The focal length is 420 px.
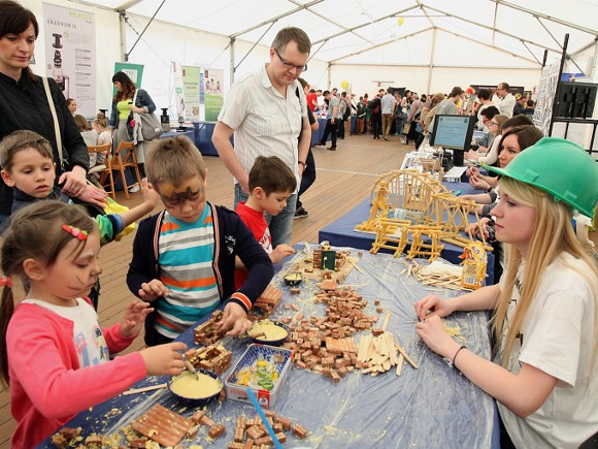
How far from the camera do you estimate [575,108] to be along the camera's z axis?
342 inches

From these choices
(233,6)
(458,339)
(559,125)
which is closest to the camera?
(458,339)

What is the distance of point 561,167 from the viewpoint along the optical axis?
1425 mm

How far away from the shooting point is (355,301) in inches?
80.4

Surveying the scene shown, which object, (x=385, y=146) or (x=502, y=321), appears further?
(x=385, y=146)

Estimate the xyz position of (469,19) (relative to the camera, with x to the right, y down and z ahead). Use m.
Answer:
(6.98, -8.39, 17.30)

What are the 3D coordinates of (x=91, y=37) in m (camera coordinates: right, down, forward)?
(-4.23, -3.80, 8.59)

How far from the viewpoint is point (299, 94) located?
3.32 m

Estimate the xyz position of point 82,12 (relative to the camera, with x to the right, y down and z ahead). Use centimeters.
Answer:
(-429, -420, 838)

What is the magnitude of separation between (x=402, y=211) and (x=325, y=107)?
1514 centimetres

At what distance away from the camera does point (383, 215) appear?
3.23 metres

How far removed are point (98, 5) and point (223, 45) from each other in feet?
17.5

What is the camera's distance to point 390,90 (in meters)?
19.8

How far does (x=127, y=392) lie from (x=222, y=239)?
776 millimetres

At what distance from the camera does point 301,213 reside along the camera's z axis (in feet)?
22.1

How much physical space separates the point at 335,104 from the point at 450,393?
46.9 ft

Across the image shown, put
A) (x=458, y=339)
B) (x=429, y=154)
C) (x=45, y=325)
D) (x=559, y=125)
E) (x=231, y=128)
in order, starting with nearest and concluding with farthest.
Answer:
(x=45, y=325) < (x=458, y=339) < (x=231, y=128) < (x=429, y=154) < (x=559, y=125)

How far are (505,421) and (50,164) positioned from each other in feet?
7.34

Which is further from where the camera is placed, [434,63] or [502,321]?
[434,63]

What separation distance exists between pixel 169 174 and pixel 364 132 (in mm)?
20761

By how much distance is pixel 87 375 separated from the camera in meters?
1.12

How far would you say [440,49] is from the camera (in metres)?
23.9

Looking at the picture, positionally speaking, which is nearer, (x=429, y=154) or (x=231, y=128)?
(x=231, y=128)
